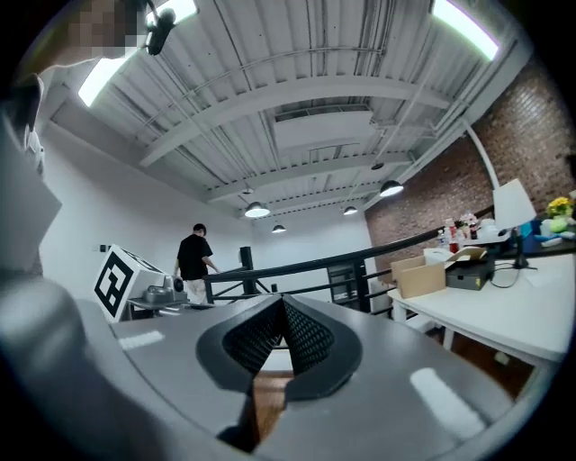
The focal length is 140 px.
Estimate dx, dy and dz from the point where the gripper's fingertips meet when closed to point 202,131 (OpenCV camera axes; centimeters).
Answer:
(-100.8, -126.0, 123.2)

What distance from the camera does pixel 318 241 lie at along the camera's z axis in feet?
18.314

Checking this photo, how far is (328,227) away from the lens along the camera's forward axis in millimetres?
5621

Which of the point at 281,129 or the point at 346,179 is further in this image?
the point at 346,179

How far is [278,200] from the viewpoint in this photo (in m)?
4.943

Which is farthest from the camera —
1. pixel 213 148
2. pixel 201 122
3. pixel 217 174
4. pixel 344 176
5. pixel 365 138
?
pixel 344 176

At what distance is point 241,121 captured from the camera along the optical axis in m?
1.668

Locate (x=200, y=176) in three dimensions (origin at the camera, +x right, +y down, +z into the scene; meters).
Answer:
(-1.908, -1.147, 2.705)

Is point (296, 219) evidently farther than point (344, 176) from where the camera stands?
Yes

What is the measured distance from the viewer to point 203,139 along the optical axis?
179.6 centimetres

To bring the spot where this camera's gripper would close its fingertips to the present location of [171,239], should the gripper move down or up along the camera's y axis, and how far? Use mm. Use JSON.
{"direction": "down", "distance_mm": 182}

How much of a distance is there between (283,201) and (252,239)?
2.166 m

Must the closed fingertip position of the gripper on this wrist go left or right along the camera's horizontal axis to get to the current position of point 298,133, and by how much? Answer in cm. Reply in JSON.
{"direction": "right", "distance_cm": 21.8}

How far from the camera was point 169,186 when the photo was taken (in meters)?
2.096

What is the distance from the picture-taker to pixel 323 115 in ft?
4.767

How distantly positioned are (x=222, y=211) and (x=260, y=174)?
5.531ft

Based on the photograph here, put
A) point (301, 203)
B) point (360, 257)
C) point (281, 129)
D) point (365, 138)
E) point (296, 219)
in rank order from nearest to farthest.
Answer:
point (360, 257)
point (281, 129)
point (365, 138)
point (301, 203)
point (296, 219)

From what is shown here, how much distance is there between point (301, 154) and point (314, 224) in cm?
349.4

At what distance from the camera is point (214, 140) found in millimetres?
1883

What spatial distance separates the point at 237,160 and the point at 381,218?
5.493 m

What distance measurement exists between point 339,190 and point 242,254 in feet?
13.614

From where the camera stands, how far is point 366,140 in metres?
2.317

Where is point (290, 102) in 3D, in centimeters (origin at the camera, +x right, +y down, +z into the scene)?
(7.5, -145.4, 124.3)

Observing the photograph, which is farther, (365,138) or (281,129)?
(365,138)

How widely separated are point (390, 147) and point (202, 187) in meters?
4.793

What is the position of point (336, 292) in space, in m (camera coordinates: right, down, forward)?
(2.405, 2.997, 5.650)

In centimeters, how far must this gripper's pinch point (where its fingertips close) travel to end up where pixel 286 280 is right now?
568.5
